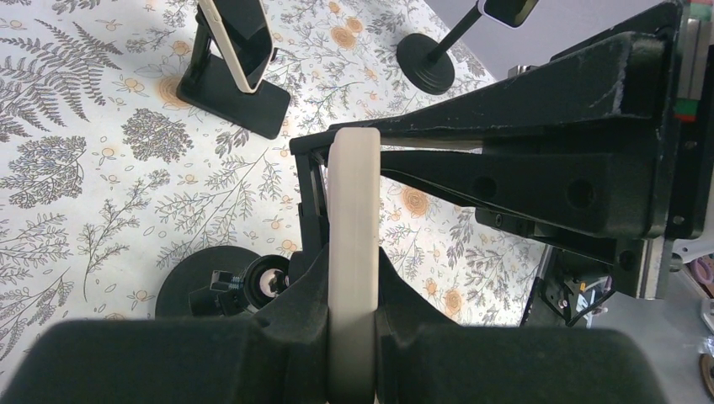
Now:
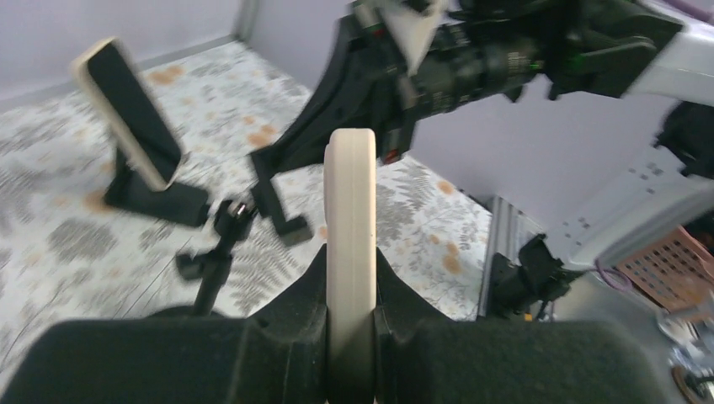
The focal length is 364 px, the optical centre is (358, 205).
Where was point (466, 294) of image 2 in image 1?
[529, 252]
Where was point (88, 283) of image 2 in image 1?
[166, 186]
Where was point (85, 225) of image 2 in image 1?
[160, 117]
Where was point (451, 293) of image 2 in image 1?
[516, 250]
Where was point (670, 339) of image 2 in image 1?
[709, 330]
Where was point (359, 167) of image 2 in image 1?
moved
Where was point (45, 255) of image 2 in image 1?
[122, 147]
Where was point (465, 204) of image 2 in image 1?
hidden
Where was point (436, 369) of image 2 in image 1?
on the gripper
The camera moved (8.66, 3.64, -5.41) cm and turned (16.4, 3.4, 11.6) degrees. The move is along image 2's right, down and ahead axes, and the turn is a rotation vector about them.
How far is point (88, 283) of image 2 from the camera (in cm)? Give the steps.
Same point in image 1: (166, 186)
Lens distortion: small
Corrected for the turn = (166, 186) rotated by (-16.4, -3.4, -11.6) degrees = (139, 338)
Disparity in y = 338 - 283 = 55 px
Pixels from centre = 338 - 205 = 133 px
Depth = (focal length * move down - pixels from centre * move ahead) / disparity = (364 * 3.64 - 133 * (-5.41)) / 55 = (1324.96 - (-719.53)) / 55 = 2044.49 / 55 = 37.2 cm
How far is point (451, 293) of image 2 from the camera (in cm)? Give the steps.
Same point in image 1: (516, 250)
Lens distortion: small
Corrected for the turn = (516, 250) rotated by (-16.4, -3.4, -11.6) degrees = (517, 326)
Disparity in x = 517 - 451 = 66 px
Pixels from centre = 517 - 358 = 159 px
Depth = (focal length * move right - pixels from centre * move ahead) / disparity = (364 * 8.66 - 159 * (-5.41)) / 66 = (3152.24 - (-860.19)) / 66 = 4012.43 / 66 = 60.8 cm
